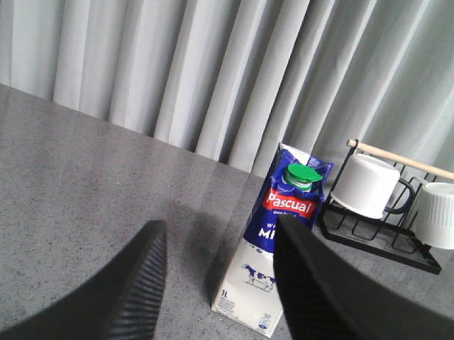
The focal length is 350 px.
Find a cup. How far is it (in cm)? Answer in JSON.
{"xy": [434, 230], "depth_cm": 61.4}
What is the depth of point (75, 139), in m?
0.699
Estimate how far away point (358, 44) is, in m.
0.723
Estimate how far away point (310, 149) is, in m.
0.787
